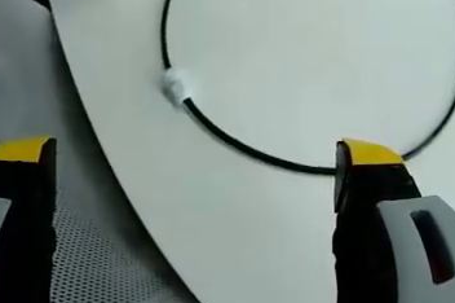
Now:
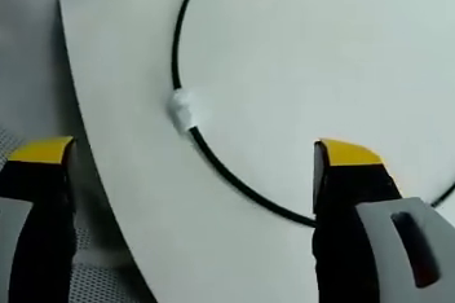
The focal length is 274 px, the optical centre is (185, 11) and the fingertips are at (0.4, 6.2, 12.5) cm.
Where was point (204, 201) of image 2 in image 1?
[205, 162]
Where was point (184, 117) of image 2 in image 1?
[178, 90]
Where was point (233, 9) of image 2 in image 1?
out of view
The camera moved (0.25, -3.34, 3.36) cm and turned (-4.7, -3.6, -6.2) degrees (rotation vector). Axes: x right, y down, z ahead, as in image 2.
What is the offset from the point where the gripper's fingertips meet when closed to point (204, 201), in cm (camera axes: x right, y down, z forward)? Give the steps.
Same point in image 1: (205, 162)
Lens distortion: too large to triangulate
Depth: about 16.1 cm
Right of the camera: about 1.4 cm
Down from the camera: about 13.5 cm
Offset = (right, down, depth) - fingertips = (1.4, 13.5, 16.1) - (0.4, 6.2, 12.5) = (1.0, 7.3, 3.6) cm
Between the fingers? no
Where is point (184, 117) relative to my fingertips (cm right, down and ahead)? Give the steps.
Same point in image 1: (178, 90)
Lens distortion: small
Corrected for the turn = (178, 90) rotated by (4.7, 3.6, 6.2) degrees = (188, 66)
Disparity in y = 66 - 117 = -51 px
Pixels from centre = 66 - 11 = 55 px
Depth = (focal length * move down - pixels from centre * move ahead) / disparity = (274 * (-3.34) - 55 * 3.36) / (-51) = (-915.16 - 184.8) / (-51) = -1099.96 / (-51) = 21.6 cm
Right of the camera: about -0.1 cm
Down from the camera: about 8.7 cm
Offset = (right, down, depth) - fingertips = (-0.1, 8.7, 21.6) - (0.4, 6.2, 12.5) = (-0.5, 2.5, 9.1) cm
Between the fingers? no
